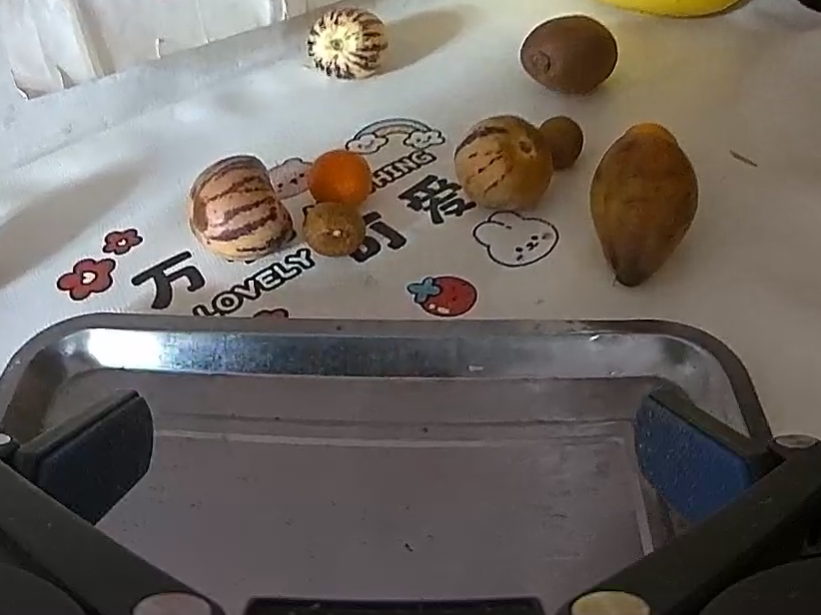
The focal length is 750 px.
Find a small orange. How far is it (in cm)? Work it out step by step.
Pixel: (343, 176)
Edges: (309, 178), (372, 178)
Size in the image = 372 − 309 = 63 px
Actual size ≈ 3.3 cm
Distance from the camera = focal length × actual size / size in the image = 750 × 3.3 / 63 = 39.3 cm
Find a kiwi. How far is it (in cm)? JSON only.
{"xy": [570, 54], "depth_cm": 45.2}
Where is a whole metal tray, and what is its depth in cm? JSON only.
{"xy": [326, 460], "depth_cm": 27.3}
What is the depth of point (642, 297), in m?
0.331
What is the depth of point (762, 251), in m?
0.348
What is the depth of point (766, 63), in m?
0.499
